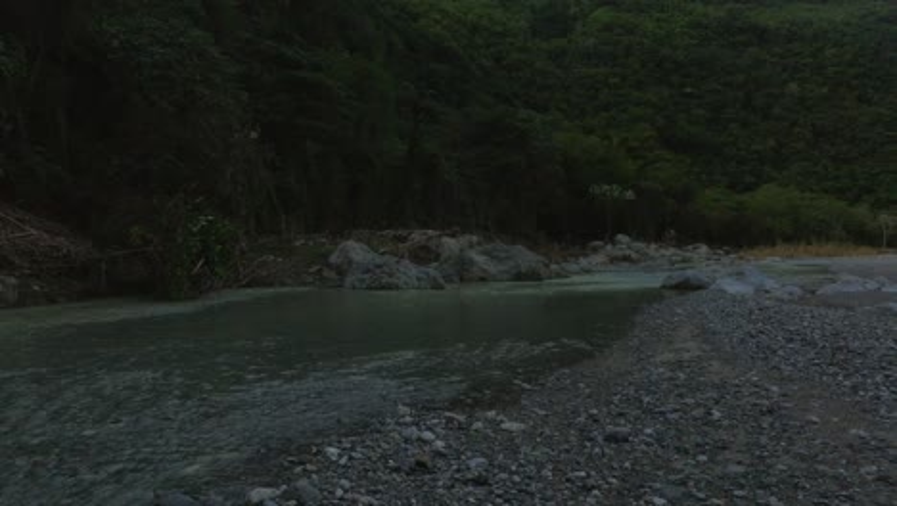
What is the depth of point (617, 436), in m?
7.633
